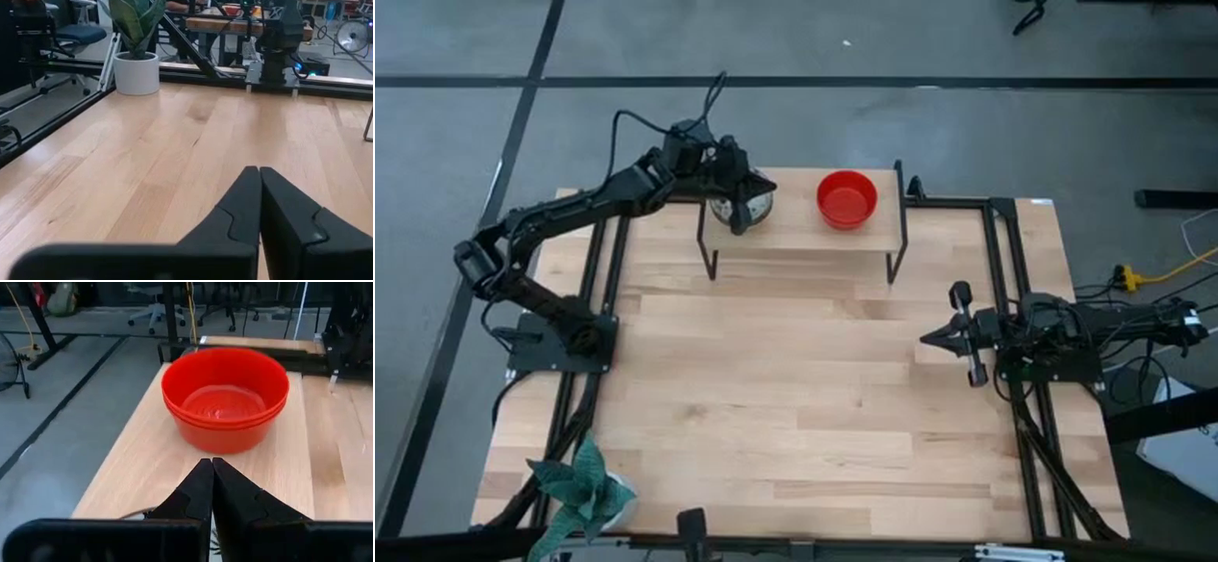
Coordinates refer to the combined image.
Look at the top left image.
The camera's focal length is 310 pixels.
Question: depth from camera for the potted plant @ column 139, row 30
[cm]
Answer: about 65 centimeters

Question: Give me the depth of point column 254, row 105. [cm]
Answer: about 66 centimeters

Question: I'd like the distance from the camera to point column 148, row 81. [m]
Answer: about 0.69 meters

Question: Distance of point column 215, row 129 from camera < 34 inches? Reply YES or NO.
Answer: YES

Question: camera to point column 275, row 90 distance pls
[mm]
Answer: about 713 millimeters

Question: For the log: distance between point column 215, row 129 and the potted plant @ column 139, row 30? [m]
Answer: about 0.27 meters

